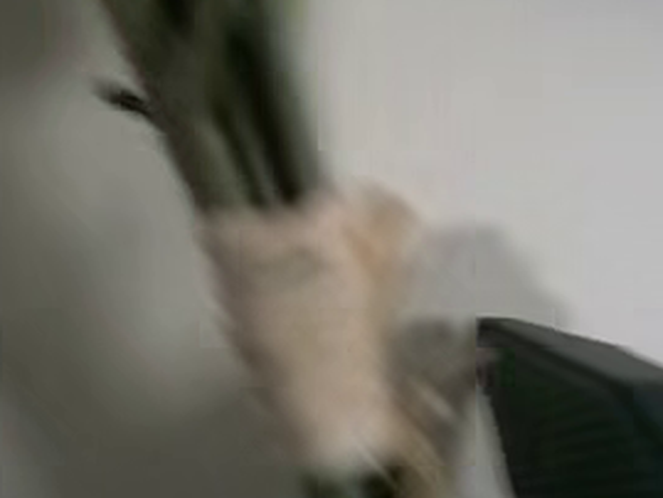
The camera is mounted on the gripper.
### What distance is point x=188, y=151 from the camera at? Tell me briefly.
About 8.6 cm.

### What distance is point x=449, y=292 from the camera at? Tell me briefly.
About 10.8 cm.

### What distance is point x=225, y=107 from the camera at? Tell me briefly.
About 8.5 cm.

### What distance is point x=299, y=67 from the camera at? Tell me briefly.
About 8.6 cm.

### What distance is point x=292, y=326 from the camera at? Tell me briefly.
About 8.5 cm.

